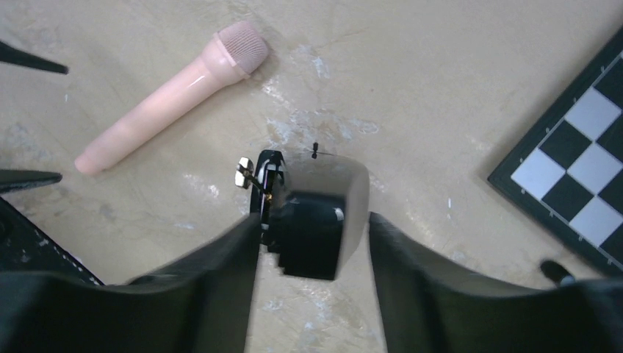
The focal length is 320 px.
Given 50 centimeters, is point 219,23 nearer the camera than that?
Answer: Yes
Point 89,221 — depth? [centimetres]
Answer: 36.2
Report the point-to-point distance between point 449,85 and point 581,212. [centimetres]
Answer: 17.3
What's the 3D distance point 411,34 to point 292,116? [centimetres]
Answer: 14.5
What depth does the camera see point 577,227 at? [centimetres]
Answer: 30.0
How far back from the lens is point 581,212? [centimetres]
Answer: 29.8
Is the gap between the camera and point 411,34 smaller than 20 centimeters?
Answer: No
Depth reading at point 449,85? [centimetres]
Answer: 31.8
